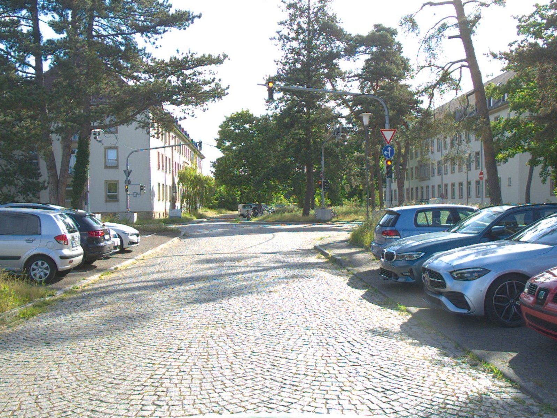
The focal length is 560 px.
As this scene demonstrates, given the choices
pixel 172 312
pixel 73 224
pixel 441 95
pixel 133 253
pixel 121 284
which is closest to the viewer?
pixel 172 312

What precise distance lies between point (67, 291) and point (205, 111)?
24.0 meters

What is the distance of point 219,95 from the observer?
3200cm

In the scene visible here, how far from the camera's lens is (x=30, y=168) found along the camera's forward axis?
175 feet

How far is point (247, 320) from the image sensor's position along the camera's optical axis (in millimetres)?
7370

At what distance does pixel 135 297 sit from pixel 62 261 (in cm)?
289

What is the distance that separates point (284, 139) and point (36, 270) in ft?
142

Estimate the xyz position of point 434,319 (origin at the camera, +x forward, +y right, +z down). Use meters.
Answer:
(7.73, 2.13, 1.43)

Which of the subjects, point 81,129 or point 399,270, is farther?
point 81,129

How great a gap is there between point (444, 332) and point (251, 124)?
6481cm

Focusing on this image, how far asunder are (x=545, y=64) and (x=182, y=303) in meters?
10.8

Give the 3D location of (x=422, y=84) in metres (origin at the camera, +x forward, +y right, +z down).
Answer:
(30.67, 7.78, -6.40)

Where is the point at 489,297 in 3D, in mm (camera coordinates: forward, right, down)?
(7198, 2667, 1062)

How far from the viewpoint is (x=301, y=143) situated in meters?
58.5

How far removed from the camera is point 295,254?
701 inches

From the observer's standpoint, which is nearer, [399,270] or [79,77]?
[399,270]

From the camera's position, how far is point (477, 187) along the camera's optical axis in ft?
242

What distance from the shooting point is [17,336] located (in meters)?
7.05

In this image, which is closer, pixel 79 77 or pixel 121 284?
pixel 121 284

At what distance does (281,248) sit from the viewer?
67.0 ft

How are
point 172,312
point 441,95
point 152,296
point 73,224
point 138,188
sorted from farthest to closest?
point 138,188, point 441,95, point 73,224, point 152,296, point 172,312

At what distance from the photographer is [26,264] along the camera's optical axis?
456 inches

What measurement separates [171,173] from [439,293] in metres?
70.3
